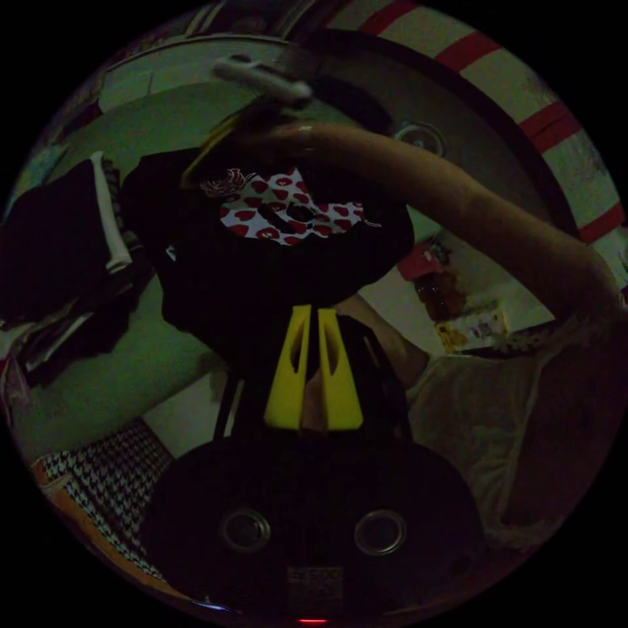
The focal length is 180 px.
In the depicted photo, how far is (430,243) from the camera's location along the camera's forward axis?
5.135 ft
